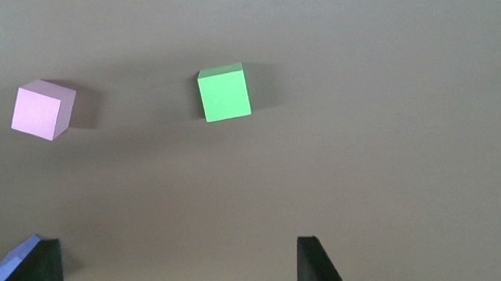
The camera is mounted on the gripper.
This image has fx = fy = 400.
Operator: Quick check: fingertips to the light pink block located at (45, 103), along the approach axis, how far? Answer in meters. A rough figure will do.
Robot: 0.37 m along the approach axis.
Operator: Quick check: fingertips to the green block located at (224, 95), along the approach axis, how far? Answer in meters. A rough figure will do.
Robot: 0.36 m along the approach axis.
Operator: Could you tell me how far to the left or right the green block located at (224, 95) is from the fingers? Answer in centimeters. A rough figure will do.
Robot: About 4 cm right.
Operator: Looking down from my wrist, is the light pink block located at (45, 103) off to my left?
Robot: yep
